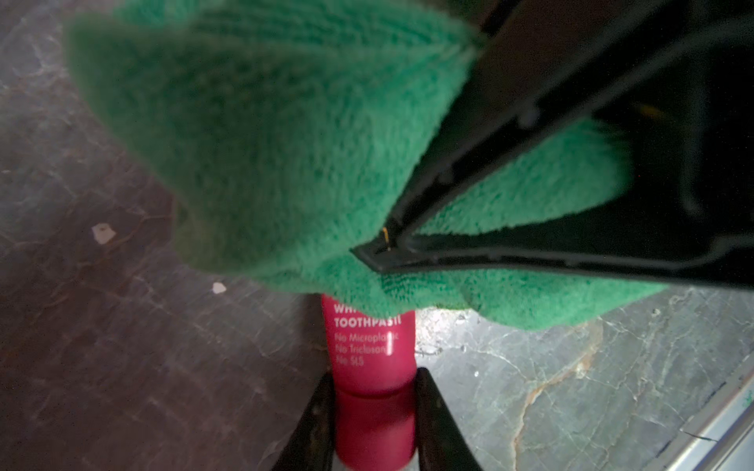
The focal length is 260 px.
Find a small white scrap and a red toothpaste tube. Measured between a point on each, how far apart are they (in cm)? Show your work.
Small white scrap: at (103, 232), depth ≈ 9.5 cm
Red toothpaste tube: at (370, 345), depth ≈ 7.9 cm
Gap in the image plane ≈ 10.2 cm
Depth gap = 9.5 − 7.9 = 1.6 cm
Total distance = √(gap in the image plane² + depth gap²) = √(10.2² + 1.6²) = 10.3 cm
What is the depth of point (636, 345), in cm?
12.6
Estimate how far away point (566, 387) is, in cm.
12.0
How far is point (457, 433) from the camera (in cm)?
6.4
